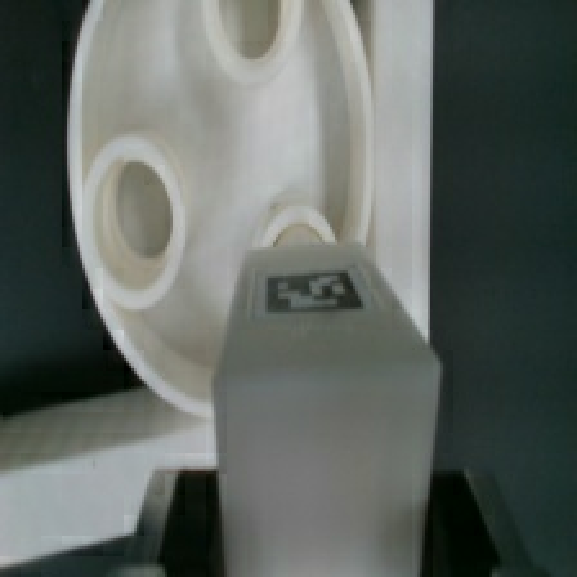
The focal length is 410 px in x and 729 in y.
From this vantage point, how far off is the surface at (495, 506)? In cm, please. 7.8 centimeters
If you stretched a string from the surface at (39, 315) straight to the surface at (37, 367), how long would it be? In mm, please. 13 millimeters
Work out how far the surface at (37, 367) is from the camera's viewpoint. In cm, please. 16.9 centimeters
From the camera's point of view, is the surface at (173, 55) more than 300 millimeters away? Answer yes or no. no
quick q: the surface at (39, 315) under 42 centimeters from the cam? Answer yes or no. yes
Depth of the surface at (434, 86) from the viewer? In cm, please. 17.3 centimeters
